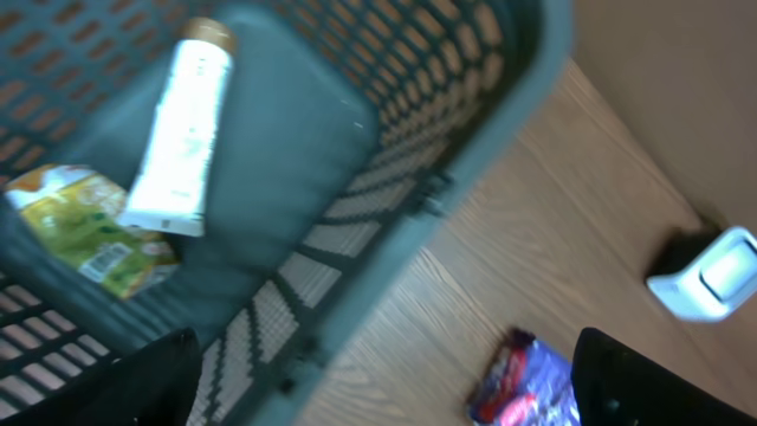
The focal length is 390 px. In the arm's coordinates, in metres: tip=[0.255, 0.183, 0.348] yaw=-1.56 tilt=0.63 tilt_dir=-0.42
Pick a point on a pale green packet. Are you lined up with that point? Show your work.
Pale green packet: pixel (66, 200)
Spot straight below the gripper: (316, 302)
Gap right in the image ≈ -0.187 m
Gap up in the image ≈ 0.068 m
Image right, in the arm's axes = (cos(yaw), sin(yaw)) = (cos(-1.56), sin(-1.56)) = (0.011, -1.000)
Image up, in the arm's axes = (-sin(yaw), cos(yaw)) = (1.000, 0.011)
Move = gap right × image right + gap up × image up = -0.187 × (0.011, -1.000) + 0.068 × (1.000, 0.011) = (0.066, 0.188) m
Target = tip + move = (0.255, 0.183) + (0.066, 0.188) = (0.321, 0.371) m
Length of the move = √(0.066² + 0.188²) = 0.199 m
Lined up (within 0.02 m)? 0.199 ≥ 0.02, so no
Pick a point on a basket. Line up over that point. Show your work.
Basket: pixel (387, 90)
Spot straight below the gripper: (316, 302)
Gap right in the image ≈ 0.090 m
Gap up in the image ≈ 0.196 m
Image right, in the arm's axes = (cos(yaw), sin(yaw)) = (cos(-1.56), sin(-1.56)) = (0.011, -1.000)
Image up, in the arm's axes = (-sin(yaw), cos(yaw)) = (1.000, 0.011)
Move = gap right × image right + gap up × image up = 0.090 × (0.011, -1.000) + 0.196 × (1.000, 0.011) = (0.197, -0.088) m
Target = tip + move = (0.255, 0.183) + (0.197, -0.088) = (0.452, 0.095) m
Length of the move = √(0.197² + (-0.088)²) = 0.216 m
Already lined up (within 0.02 m)? 0.216 ≥ 0.02, so no
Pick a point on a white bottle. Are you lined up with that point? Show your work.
White bottle: pixel (163, 208)
Spot straight below the gripper: (316, 302)
Gap right in the image ≈ -0.115 m
Gap up in the image ≈ 0.065 m
Image right, in the arm's axes = (cos(yaw), sin(yaw)) = (cos(-1.56), sin(-1.56)) = (0.011, -1.000)
Image up, in the arm's axes = (-sin(yaw), cos(yaw)) = (1.000, 0.011)
Move = gap right × image right + gap up × image up = -0.115 × (0.011, -1.000) + 0.065 × (1.000, 0.011) = (0.064, 0.116) m
Target = tip + move = (0.255, 0.183) + (0.064, 0.116) = (0.319, 0.299) m
Length of the move = √(0.064² + 0.116²) = 0.132 m
Lined up (within 0.02 m)? 0.132 ≥ 0.02, so no
